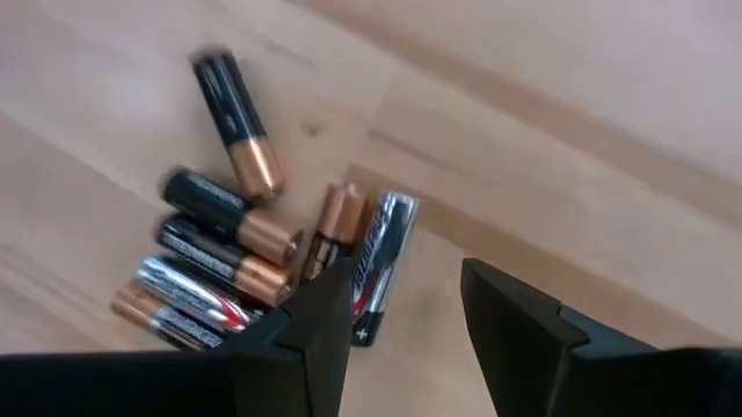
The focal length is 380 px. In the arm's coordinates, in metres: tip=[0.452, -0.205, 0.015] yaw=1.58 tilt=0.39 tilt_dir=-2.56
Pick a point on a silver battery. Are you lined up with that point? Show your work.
Silver battery: pixel (379, 261)
Spot straight below the gripper: (418, 265)
Gap right in the image ~ -0.011 m
Gap up in the image ~ 0.002 m
Image right, in the arm's axes = (cos(yaw), sin(yaw)) = (cos(1.58), sin(1.58)) = (-0.009, 1.000)
Image up, in the arm's axes = (-sin(yaw), cos(yaw)) = (-1.000, -0.009)
Move = gap right * image right + gap up * image up = -0.011 * (-0.009, 1.000) + 0.002 * (-1.000, -0.009) = (-0.002, -0.011) m
Goal = tip + move = (0.452, -0.205) + (-0.002, -0.011) = (0.450, -0.216) m
Length of the move = sqrt((-0.002)**2 + (-0.011)**2) = 0.011 m
Lined up (within 0.02 m)? 0.011 < 0.02, so yes
